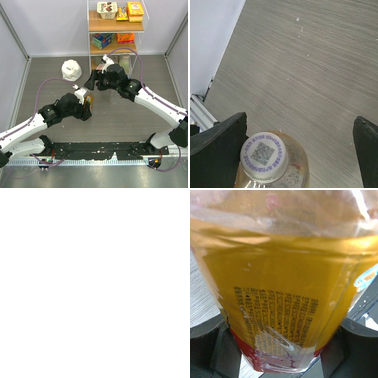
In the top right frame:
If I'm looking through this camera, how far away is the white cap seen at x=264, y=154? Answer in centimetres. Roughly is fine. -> 13 centimetres.
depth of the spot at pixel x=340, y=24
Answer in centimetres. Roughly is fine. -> 42 centimetres.
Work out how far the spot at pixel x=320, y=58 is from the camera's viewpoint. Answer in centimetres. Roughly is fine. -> 44 centimetres.
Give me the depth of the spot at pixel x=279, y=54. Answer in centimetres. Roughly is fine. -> 51 centimetres.
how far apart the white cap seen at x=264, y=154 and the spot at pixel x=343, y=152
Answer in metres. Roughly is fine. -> 0.29 metres.
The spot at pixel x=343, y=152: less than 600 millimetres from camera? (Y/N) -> Y.
